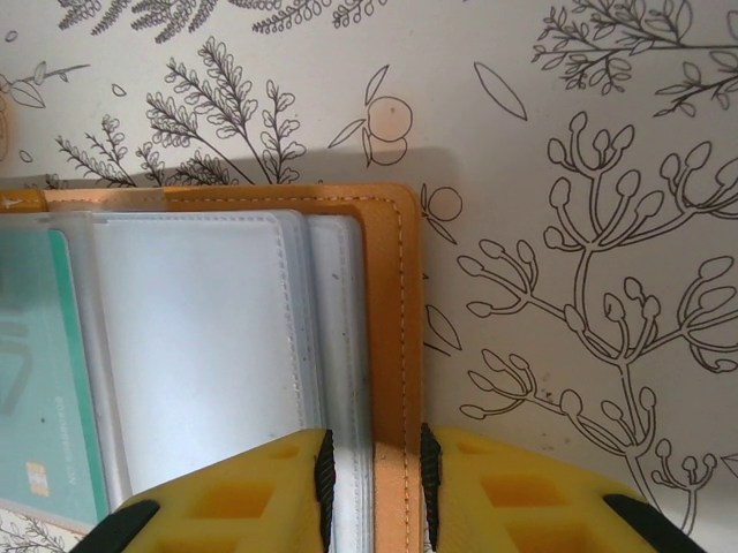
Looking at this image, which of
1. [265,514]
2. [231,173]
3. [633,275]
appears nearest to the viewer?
[265,514]

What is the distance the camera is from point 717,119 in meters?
0.074

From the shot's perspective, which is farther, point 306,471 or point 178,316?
point 178,316

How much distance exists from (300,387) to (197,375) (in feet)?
0.086

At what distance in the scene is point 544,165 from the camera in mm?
83

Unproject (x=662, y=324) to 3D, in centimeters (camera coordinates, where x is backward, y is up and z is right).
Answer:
(-8.2, -0.9, 5.4)

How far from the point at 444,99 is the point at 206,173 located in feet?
0.187

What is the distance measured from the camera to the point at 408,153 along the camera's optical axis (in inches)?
3.55

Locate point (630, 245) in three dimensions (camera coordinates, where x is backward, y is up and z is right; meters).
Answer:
(-0.081, 0.006, 0.047)

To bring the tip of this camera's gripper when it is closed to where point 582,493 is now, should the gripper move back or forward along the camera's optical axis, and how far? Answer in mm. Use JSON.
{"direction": "back", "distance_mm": 30}

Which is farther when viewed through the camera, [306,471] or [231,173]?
[231,173]

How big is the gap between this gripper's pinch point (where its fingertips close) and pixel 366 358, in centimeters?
1.9

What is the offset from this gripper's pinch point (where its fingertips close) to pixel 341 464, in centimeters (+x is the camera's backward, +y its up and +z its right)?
(-0.5, -0.6, -0.8)

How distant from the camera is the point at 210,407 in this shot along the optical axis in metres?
0.102

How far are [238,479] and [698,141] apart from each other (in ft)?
0.310

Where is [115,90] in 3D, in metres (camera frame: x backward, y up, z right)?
(-0.108, 0.045, -0.062)

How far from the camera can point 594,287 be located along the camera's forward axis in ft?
0.278

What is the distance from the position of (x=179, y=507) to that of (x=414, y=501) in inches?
2.20

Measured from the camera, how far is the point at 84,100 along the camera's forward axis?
0.112m

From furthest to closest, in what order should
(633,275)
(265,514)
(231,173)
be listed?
1. (231,173)
2. (633,275)
3. (265,514)

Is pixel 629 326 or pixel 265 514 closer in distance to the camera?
pixel 265 514

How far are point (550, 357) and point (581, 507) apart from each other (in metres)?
0.034

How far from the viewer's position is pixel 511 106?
0.272 feet

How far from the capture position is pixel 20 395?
128 millimetres

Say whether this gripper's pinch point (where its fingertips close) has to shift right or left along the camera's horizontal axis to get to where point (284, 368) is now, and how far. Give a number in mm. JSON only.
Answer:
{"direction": "left", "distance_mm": 19}

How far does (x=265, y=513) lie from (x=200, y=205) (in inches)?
2.69

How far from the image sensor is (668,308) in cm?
8.2
